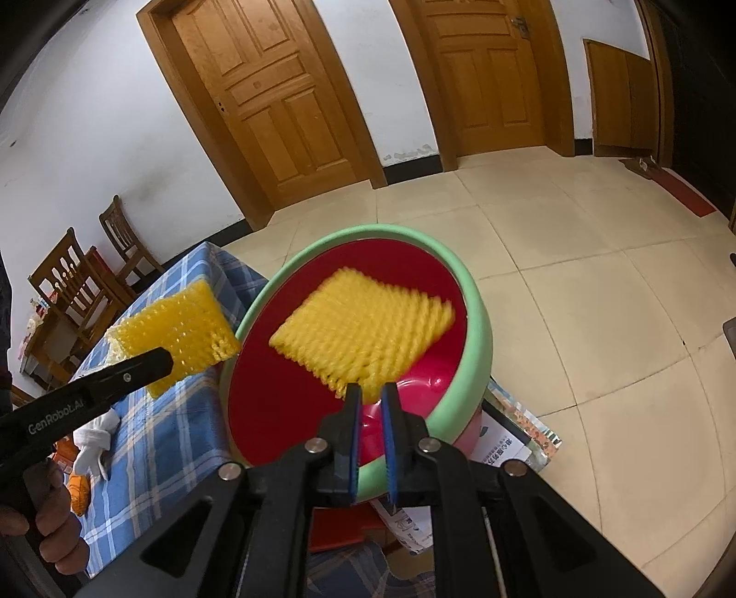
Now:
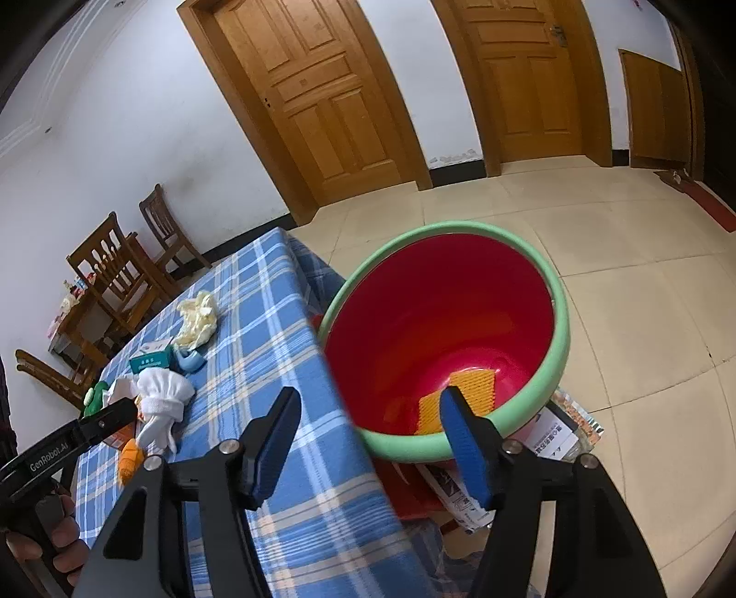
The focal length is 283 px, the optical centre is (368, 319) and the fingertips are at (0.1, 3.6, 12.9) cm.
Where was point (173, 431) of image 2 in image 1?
[102, 460]
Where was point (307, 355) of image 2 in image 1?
[198, 387]
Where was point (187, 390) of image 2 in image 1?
[112, 419]
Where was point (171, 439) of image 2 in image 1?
[101, 467]
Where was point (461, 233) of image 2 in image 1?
[373, 238]
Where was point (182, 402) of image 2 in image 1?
[108, 432]
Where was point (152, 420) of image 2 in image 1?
[82, 450]
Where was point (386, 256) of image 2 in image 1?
[296, 268]
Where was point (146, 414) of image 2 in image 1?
[77, 444]
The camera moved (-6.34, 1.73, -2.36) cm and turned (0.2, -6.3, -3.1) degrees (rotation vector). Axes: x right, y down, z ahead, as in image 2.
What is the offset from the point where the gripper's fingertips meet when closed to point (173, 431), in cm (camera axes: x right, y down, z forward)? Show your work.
Match in image 1: (102, 460)
Lens distortion: too large to triangulate
Estimated depth ≈ 22.1 cm
Right of the camera ≈ -20.0 cm
Down from the camera ≈ 11.5 cm
Offset = (right, down, depth) - fingertips = (-20.0, 11.5, 22.1) - (0.1, 3.6, 12.9) = (-20.1, 7.9, 9.2) cm
Would closing now pinch that exact spot? no
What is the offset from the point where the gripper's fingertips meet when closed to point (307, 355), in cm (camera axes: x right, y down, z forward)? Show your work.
Match in image 1: (198, 387)
Lens distortion: too large to triangulate
Estimated depth ≈ 21.9 cm
Right of the camera = (x - centre x) * depth / focal length = (307 - 368) * 21.9 / 283 = -4.7 cm
Down from the camera = (y - centre y) * depth / focal length = (355 - 319) * 21.9 / 283 = 2.8 cm
Offset = (right, down, depth) - fingertips = (-4.7, 2.8, 21.9) - (0.1, 3.6, 12.9) = (-4.8, -0.8, 9.0) cm
Would closing now pinch that exact spot? no
